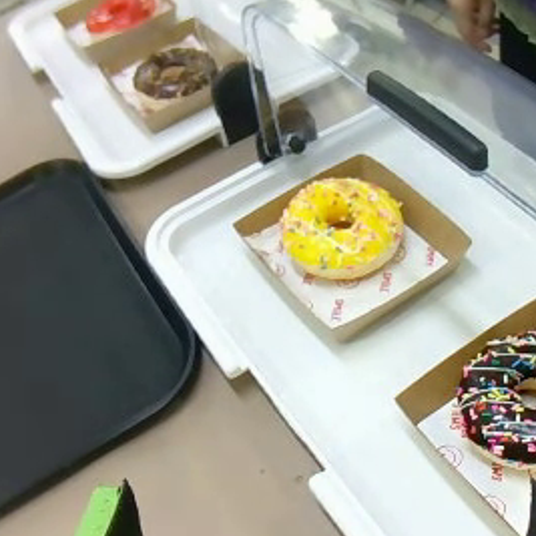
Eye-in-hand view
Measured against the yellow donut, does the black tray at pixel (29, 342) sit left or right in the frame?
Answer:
left
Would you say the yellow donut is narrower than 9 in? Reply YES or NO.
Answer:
YES
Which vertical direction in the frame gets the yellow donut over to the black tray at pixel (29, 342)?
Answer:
down
